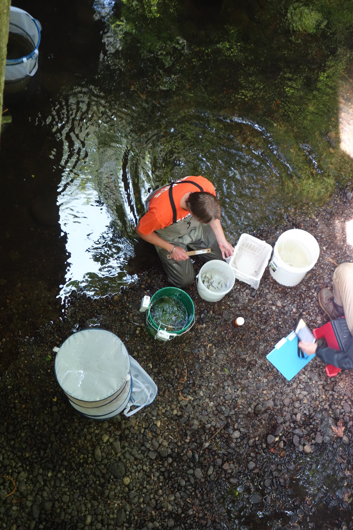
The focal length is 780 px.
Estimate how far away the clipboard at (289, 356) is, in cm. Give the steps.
Edges: (267, 359), (294, 332)
Actual span ≈ 26.6 cm
Apparent span = √((294 − 267)² + (359 − 332)²) = 38 px
Depth = focal length × actual span ÷ apparent span = 780 × 26.6 ÷ 38 = 546.0 cm
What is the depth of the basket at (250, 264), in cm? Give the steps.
Edges: (258, 238), (240, 281)
Actual span ≈ 32.8 cm
Apparent span = √((258 − 240)² + (281 − 238)²) = 47 px
Depth = focal length × actual span ÷ apparent span = 780 × 32.8 ÷ 47 = 544.3 cm
